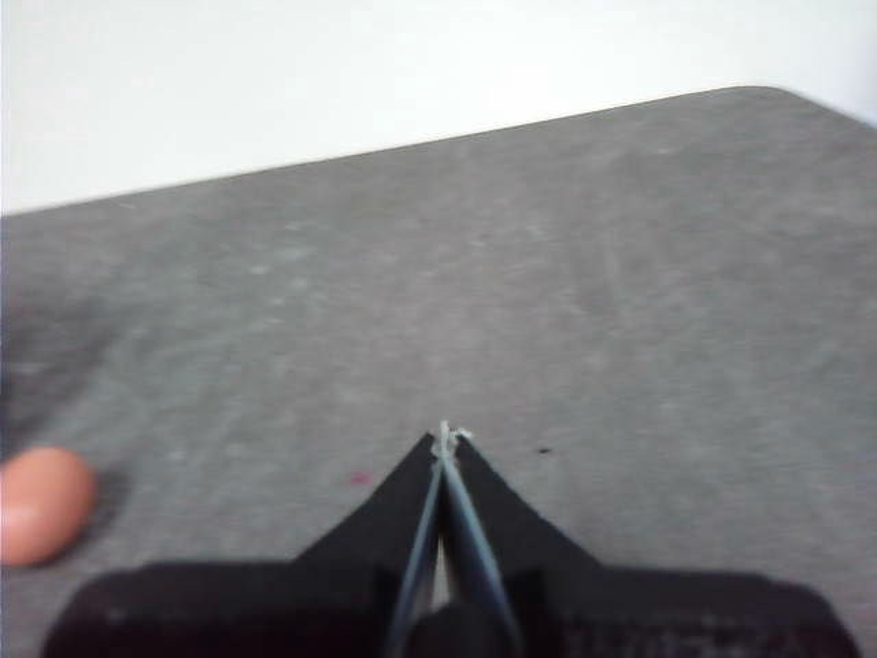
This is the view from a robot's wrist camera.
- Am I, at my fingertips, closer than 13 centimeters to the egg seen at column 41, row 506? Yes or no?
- no
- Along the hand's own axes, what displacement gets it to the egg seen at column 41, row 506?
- left 17.7 centimeters / down 9.8 centimeters / forward 10.9 centimeters
